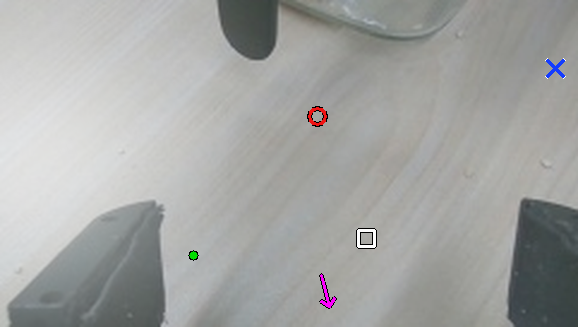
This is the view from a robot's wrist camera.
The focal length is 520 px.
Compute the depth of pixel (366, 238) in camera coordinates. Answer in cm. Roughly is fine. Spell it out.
Thirteen centimetres

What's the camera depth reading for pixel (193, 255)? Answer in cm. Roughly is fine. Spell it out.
Thirteen centimetres

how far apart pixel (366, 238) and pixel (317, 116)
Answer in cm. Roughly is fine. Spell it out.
Four centimetres

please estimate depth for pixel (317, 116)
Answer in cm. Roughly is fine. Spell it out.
Fifteen centimetres

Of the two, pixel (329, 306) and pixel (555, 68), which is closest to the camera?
Pixel (329, 306)

